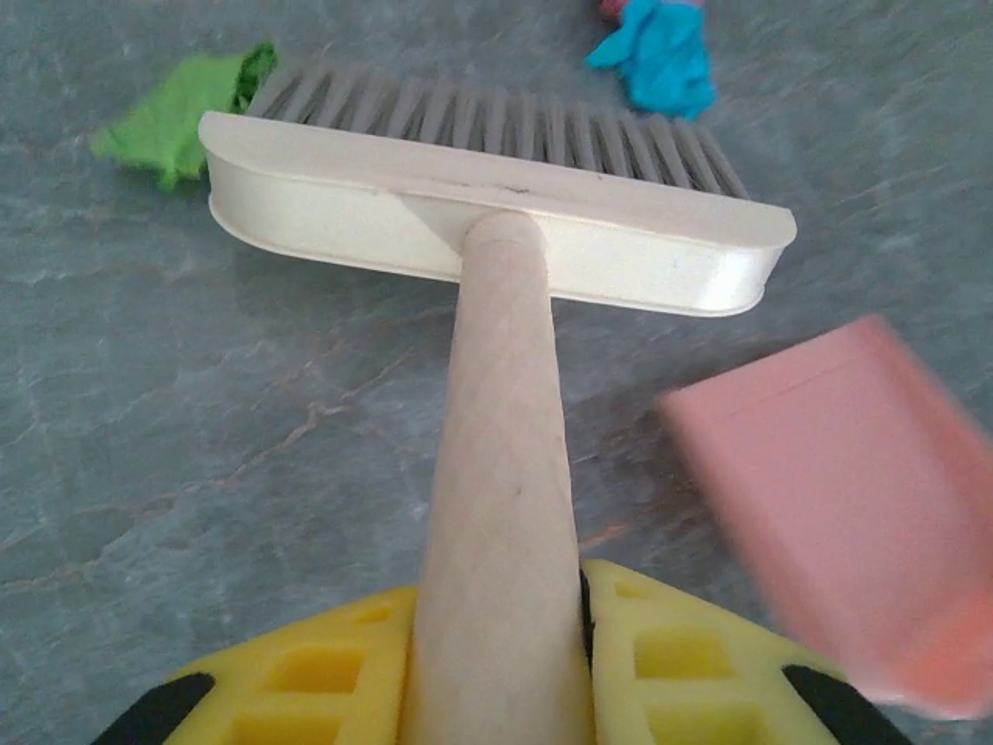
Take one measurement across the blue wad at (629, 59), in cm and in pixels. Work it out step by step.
True span ~ 5.6 cm
Endpoints: (585, 59), (708, 59)
Apparent span = 708 - 585 = 123 px
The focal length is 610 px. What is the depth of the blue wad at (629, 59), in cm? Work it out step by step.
Depth = focal length * true span / apparent span = 610 * 5.6 / 123 = 27.8 cm
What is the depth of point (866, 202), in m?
0.323
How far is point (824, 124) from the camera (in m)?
0.319
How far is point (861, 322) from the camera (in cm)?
29.3
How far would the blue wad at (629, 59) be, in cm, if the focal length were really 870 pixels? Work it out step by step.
Depth = focal length * true span / apparent span = 870 * 5.6 / 123 = 39.6 cm
